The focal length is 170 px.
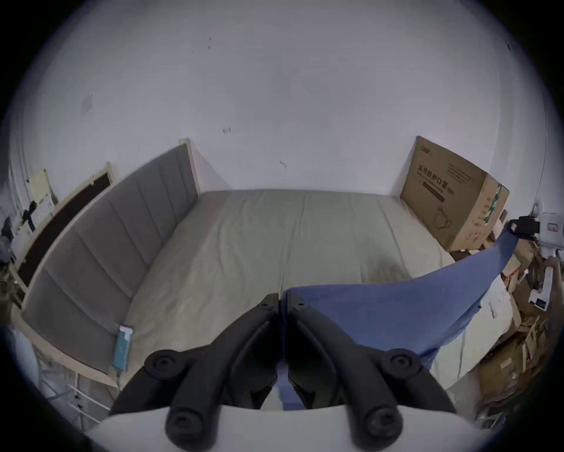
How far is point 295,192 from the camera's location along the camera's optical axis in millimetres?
1042

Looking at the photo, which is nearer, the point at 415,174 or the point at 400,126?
the point at 400,126

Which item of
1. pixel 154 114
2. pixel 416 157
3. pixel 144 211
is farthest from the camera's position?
pixel 416 157

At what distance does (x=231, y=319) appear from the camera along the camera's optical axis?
0.43 m

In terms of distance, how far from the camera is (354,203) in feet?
3.11

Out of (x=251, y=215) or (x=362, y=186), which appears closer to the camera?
(x=251, y=215)

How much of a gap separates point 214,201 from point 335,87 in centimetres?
96.9

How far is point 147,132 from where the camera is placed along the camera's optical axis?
75.9 centimetres

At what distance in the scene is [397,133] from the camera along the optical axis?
0.81m

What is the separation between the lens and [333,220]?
0.81 meters

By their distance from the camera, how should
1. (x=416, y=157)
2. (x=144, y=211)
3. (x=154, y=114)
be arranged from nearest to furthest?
(x=144, y=211)
(x=154, y=114)
(x=416, y=157)

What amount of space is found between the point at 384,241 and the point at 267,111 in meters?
0.91

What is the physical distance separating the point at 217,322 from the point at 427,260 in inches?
35.61

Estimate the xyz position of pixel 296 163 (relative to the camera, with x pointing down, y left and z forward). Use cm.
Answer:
(-38.9, -8.5, 97.8)

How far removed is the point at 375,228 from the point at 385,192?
0.52m

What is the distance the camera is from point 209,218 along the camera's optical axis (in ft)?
2.68

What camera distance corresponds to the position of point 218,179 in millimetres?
1027

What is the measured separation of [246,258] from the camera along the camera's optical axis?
616 millimetres

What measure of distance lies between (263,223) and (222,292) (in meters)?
0.38

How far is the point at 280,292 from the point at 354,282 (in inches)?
10.10

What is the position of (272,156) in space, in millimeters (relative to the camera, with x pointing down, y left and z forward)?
(-424, 60, 950)

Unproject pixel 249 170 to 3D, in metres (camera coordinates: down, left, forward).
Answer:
(-0.356, 0.206, 1.001)

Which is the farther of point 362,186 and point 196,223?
point 362,186
